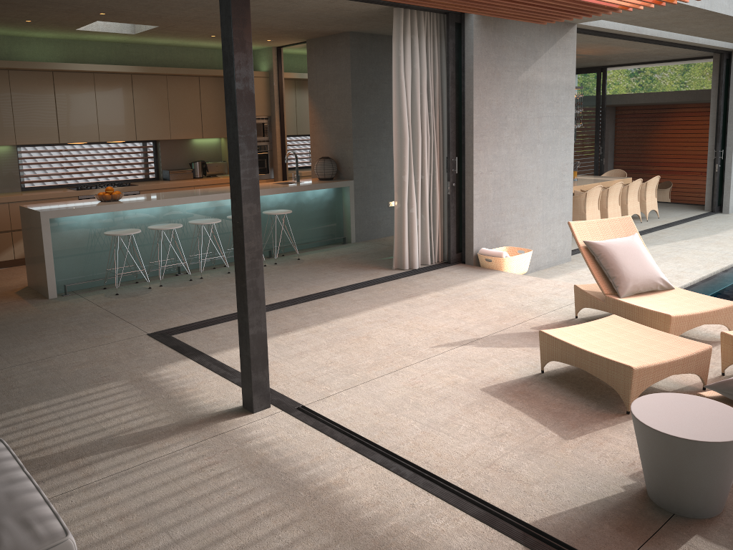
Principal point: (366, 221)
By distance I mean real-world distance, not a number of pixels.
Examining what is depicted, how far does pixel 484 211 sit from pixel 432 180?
0.72m

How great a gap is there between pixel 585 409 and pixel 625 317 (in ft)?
4.68

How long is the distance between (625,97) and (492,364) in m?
13.2

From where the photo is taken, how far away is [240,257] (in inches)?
143

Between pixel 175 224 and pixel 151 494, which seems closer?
pixel 151 494

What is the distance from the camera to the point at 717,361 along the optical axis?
4410 mm

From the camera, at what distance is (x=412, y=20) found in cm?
706

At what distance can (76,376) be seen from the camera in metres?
4.38

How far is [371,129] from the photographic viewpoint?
9136mm

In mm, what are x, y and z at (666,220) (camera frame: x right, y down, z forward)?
(5752, -18, 12145)

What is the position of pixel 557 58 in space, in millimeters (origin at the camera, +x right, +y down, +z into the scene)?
(2516, -2147, 8311)

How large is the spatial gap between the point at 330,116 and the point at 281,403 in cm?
598

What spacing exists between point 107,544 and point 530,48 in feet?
23.2

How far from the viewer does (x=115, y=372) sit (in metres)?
4.44

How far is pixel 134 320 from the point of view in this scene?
222 inches

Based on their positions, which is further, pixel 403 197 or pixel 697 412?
pixel 403 197

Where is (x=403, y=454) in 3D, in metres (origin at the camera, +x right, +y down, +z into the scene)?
(0.19, 1.20, 3.27)

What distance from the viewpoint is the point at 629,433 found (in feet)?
11.3

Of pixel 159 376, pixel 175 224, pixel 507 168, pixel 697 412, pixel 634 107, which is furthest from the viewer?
pixel 634 107

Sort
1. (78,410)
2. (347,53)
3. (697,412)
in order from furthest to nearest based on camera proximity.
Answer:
(347,53) > (78,410) > (697,412)

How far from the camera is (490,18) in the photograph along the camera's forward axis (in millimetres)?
7316

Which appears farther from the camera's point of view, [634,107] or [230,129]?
[634,107]

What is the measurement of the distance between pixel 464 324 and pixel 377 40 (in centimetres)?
511
